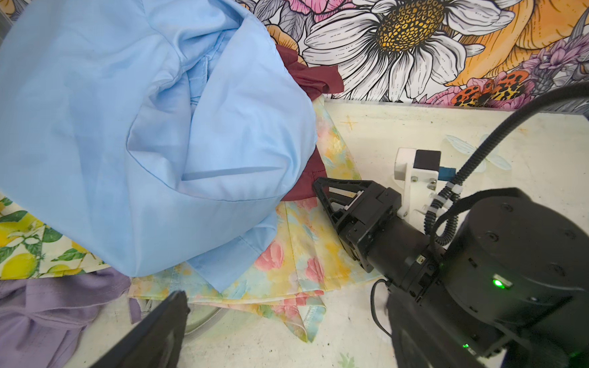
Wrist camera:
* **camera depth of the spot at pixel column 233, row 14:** 0.279 meters
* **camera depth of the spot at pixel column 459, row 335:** 0.179 meters
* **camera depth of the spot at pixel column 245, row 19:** 0.266 meters
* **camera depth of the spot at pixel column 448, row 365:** 0.069 meters
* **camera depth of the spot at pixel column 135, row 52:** 0.223 meters
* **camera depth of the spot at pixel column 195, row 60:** 0.249 meters
